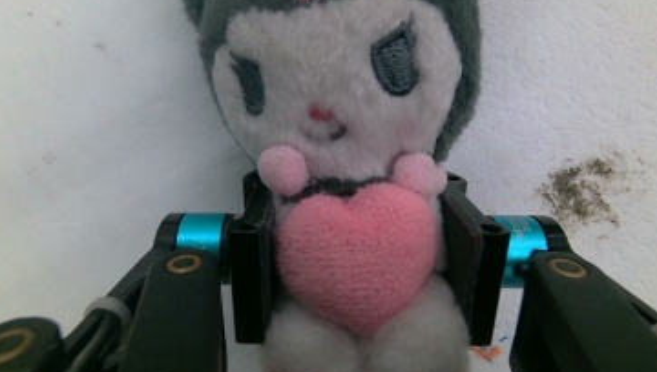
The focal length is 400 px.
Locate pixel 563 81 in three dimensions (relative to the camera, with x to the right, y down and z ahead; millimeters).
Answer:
(71, -32, 121)

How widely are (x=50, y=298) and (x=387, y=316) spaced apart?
0.11m

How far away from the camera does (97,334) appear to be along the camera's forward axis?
0.06 metres

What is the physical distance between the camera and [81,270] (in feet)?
0.40

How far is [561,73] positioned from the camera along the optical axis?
4.76 inches

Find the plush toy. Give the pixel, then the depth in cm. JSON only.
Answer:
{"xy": [349, 143], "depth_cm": 6.4}

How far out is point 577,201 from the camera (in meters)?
0.12

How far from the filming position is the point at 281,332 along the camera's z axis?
2.57 inches

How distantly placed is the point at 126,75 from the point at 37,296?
0.249 feet

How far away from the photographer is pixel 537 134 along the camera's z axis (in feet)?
0.40

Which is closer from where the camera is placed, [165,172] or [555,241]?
[555,241]

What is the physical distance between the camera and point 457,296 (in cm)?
7.4

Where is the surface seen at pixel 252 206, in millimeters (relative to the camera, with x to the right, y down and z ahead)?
(-14, 4, 75)

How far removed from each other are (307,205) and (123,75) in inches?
3.68

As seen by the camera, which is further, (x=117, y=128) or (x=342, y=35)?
(x=117, y=128)

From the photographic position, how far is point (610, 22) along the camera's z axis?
121 mm

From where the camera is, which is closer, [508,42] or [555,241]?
[555,241]

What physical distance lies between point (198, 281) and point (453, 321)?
0.04 m
